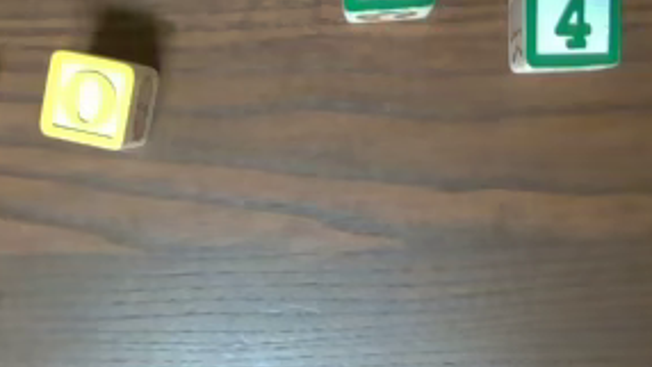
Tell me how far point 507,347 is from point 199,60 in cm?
15.9

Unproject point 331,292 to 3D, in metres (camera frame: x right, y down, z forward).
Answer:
(0.002, 0.042, 0.284)

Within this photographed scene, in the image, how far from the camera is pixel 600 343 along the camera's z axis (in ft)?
0.917

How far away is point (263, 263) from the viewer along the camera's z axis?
28.5cm

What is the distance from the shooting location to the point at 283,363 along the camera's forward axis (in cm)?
28.8

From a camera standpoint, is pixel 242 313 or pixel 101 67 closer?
pixel 101 67

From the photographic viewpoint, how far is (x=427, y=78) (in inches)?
10.79

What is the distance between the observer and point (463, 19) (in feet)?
0.889

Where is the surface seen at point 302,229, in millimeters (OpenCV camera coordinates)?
(-9, 17, 282)

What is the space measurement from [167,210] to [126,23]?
0.239ft

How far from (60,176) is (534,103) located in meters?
0.182

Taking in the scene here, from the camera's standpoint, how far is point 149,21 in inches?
10.96

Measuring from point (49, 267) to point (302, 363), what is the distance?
0.351 feet

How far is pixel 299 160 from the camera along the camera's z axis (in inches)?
11.02

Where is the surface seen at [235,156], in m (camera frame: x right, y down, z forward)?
(-0.034, -0.010, 0.281)

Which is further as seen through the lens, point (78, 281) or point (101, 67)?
point (78, 281)

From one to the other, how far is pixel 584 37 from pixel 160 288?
0.179 metres

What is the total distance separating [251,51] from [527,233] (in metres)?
0.123

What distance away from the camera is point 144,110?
0.882 feet

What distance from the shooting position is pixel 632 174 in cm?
27.3

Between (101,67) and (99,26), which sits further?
(99,26)
